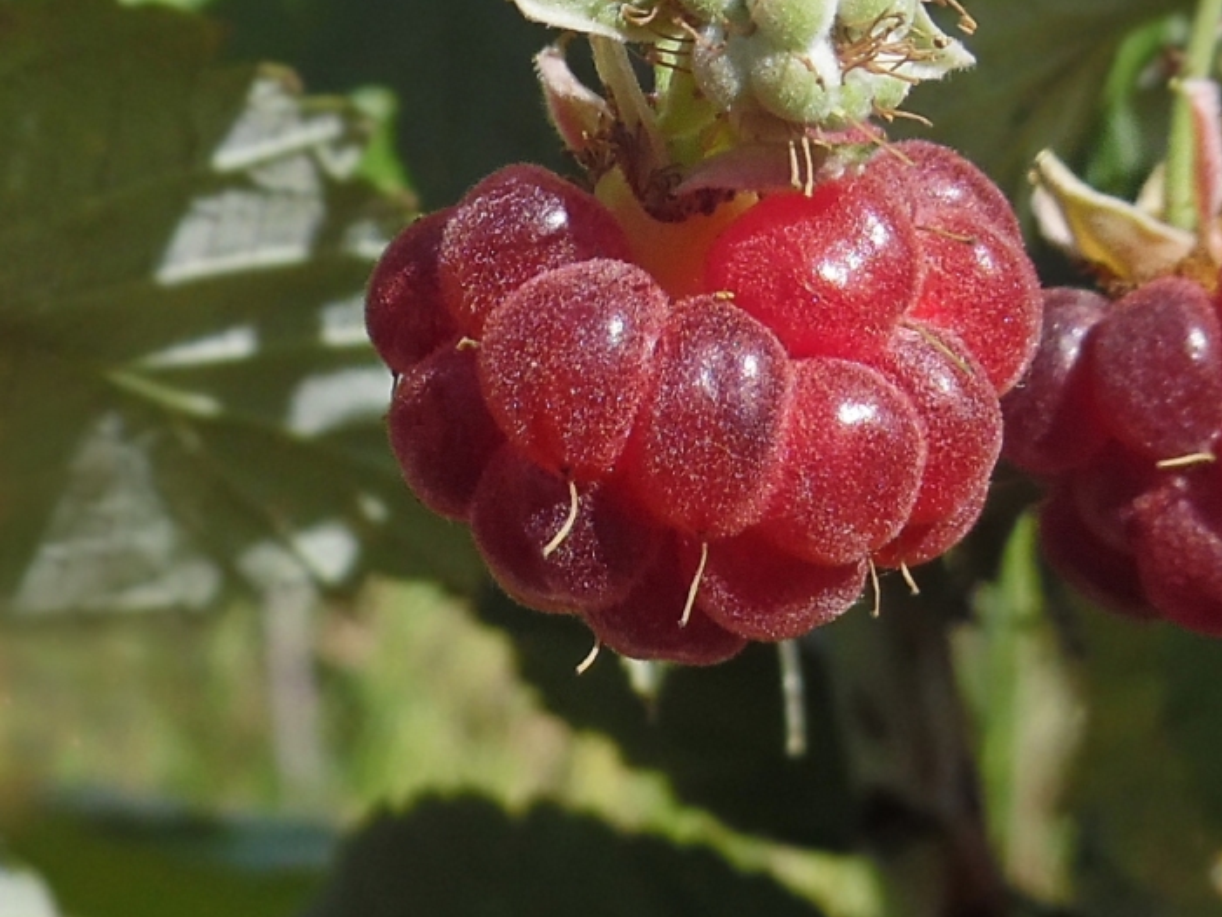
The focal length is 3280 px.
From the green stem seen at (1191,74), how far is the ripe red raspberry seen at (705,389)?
0.033 m.

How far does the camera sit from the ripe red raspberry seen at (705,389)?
0.090 m.

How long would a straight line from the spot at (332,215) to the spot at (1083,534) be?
0.035 m.

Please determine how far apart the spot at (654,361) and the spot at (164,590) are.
0.060 m.

